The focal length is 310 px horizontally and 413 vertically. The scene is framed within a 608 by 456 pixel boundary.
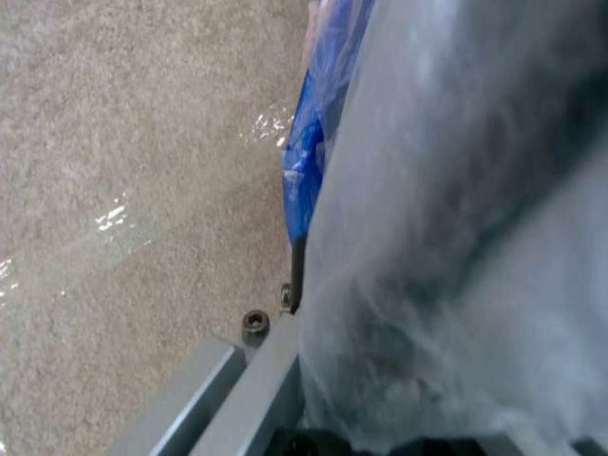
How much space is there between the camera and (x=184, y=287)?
0.267 metres

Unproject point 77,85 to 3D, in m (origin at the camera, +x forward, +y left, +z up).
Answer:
(0.284, 0.211, 0.100)

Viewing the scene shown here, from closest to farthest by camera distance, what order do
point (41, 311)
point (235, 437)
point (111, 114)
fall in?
point (235, 437) → point (41, 311) → point (111, 114)

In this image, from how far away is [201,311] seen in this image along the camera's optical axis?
265 mm

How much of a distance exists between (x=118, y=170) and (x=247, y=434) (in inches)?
10.39

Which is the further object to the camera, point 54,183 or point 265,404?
point 54,183

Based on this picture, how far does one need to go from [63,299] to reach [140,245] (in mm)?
68

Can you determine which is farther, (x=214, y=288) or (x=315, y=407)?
(x=214, y=288)

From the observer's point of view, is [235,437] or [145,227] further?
[145,227]

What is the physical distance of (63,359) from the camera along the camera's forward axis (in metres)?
0.246

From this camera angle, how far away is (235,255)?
277 mm

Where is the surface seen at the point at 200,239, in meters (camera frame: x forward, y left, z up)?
(0.275, 0.092, -0.008)

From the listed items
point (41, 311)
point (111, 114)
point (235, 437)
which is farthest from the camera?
point (111, 114)

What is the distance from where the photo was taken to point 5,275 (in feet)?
0.821

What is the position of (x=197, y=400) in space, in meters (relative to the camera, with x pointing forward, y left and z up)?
(0.083, 0.028, -0.035)

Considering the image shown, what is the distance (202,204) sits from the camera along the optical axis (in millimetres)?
280

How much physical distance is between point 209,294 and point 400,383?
21.9cm

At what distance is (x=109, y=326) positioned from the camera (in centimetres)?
25.4

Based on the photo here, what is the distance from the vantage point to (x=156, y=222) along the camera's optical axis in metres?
0.272

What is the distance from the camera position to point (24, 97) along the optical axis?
277 mm

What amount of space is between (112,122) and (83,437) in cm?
20.1

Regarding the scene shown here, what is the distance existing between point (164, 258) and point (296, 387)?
213 mm
